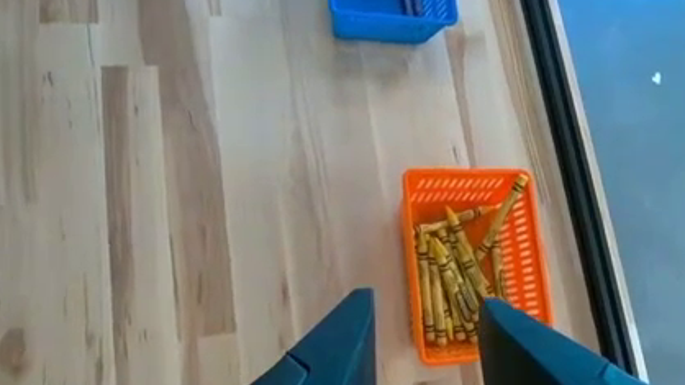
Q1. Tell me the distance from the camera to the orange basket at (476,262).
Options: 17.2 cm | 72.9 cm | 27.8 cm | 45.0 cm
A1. 45.0 cm

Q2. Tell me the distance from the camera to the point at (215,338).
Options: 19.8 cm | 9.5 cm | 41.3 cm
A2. 41.3 cm

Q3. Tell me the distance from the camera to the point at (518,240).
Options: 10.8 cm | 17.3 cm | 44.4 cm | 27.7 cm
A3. 44.4 cm

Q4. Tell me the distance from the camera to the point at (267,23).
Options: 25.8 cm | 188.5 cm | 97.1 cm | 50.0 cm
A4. 50.0 cm

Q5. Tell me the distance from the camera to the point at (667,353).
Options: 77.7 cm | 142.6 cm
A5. 142.6 cm

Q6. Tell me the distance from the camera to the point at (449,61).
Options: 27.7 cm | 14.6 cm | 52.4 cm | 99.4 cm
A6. 52.4 cm

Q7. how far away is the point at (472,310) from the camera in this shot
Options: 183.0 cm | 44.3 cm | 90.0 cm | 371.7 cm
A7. 44.3 cm

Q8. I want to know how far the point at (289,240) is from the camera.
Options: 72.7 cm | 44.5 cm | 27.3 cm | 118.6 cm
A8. 44.5 cm

